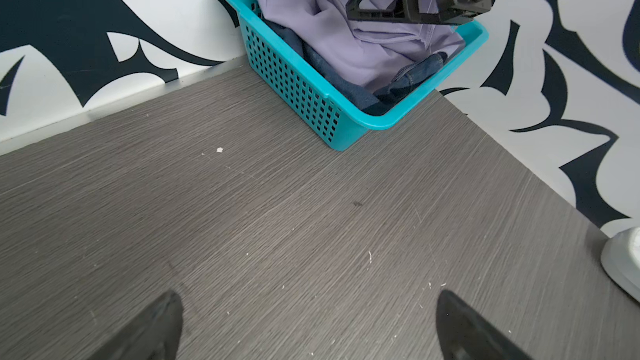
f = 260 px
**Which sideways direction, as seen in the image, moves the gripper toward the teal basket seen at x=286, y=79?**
left

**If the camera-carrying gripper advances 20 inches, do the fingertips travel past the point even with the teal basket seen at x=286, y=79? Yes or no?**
yes

